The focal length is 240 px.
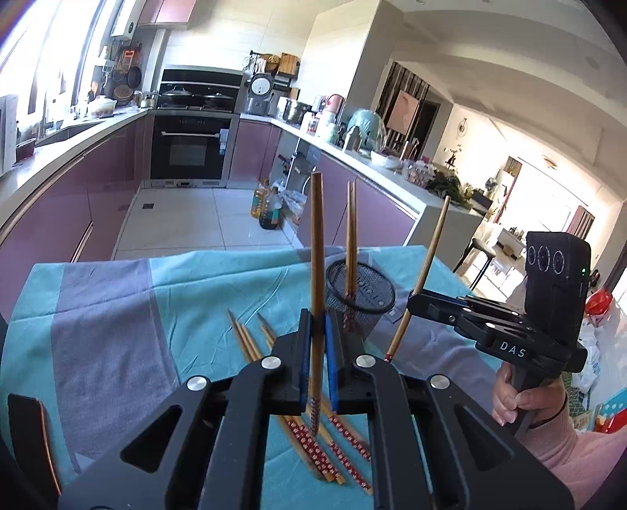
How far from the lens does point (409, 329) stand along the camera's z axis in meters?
0.365

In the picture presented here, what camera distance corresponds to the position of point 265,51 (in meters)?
1.932

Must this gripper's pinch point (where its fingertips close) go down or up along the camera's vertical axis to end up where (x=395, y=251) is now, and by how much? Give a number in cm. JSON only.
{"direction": "up", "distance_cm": 4.0}

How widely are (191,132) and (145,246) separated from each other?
1152 mm

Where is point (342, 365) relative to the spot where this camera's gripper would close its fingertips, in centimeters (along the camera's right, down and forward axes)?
(1.0, 0.5, -5.1)

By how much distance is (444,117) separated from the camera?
3532 mm

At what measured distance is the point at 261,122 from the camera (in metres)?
2.015

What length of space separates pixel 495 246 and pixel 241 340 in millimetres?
4836

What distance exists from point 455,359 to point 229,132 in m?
2.312

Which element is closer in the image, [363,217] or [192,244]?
[363,217]

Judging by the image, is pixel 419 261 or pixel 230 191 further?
pixel 230 191

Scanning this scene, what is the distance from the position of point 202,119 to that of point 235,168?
2.032 feet

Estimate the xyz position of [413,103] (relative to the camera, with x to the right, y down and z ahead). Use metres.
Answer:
(1.548, -2.373, 3.072)

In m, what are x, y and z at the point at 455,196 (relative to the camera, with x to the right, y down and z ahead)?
(0.683, -0.278, 1.013)

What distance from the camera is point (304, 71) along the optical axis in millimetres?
2106

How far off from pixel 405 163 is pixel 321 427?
1164 mm

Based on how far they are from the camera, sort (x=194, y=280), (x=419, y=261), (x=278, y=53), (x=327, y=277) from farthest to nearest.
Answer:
(x=278, y=53), (x=419, y=261), (x=194, y=280), (x=327, y=277)

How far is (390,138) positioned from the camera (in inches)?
132.42

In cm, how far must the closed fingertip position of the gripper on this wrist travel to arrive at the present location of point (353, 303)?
11.7

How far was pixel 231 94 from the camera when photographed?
196.8 centimetres

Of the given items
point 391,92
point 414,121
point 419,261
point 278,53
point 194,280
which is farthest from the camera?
point 414,121

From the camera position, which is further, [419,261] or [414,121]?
[414,121]

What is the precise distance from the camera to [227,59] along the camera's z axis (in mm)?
1806

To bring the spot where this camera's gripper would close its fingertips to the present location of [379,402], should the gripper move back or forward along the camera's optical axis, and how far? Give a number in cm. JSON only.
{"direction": "back", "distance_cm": 7.2}

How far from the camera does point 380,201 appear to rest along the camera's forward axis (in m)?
0.976

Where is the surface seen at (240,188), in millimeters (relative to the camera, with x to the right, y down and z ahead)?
(-777, -676, 2357)

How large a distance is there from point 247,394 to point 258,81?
2.717 meters
